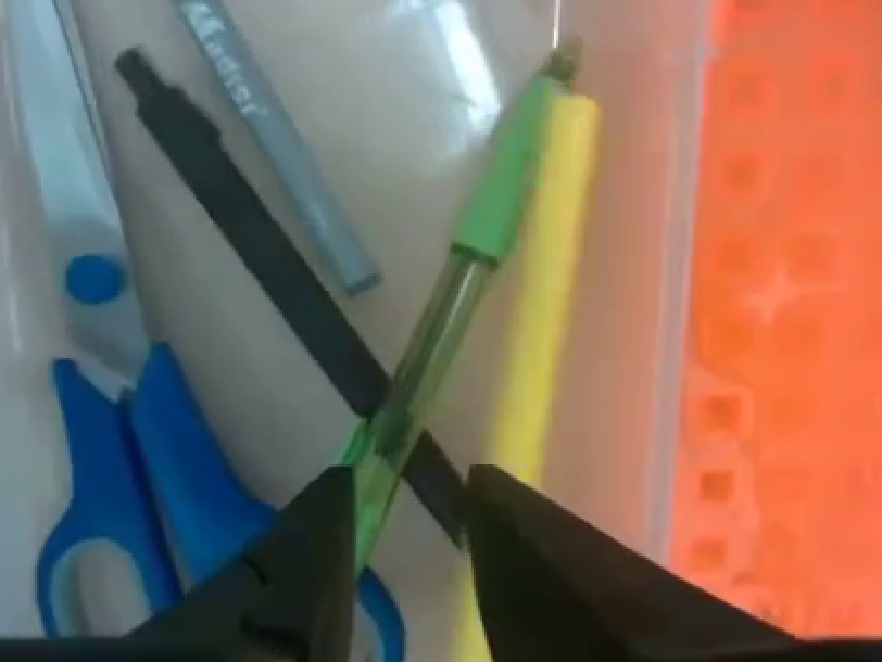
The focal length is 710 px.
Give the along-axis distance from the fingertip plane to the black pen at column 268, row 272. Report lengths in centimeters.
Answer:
Approx. 4.1 cm.
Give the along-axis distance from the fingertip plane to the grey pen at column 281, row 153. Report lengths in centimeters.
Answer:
Approx. 4.8 cm.
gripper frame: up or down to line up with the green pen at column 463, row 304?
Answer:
Up.
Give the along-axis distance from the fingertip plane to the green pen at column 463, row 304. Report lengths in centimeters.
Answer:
Approx. 3.1 cm.
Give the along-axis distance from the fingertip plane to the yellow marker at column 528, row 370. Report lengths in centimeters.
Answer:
Approx. 2.5 cm.
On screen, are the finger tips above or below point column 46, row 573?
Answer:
Above.
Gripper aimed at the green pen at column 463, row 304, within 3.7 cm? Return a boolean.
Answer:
True
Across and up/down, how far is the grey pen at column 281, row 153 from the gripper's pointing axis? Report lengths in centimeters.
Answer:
2.3 cm to the left, 4.8 cm up.
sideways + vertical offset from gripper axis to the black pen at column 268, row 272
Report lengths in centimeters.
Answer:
2.6 cm to the left, 2.6 cm up.
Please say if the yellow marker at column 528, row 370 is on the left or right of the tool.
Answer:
Right.
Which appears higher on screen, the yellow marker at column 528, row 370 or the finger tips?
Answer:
The yellow marker at column 528, row 370.
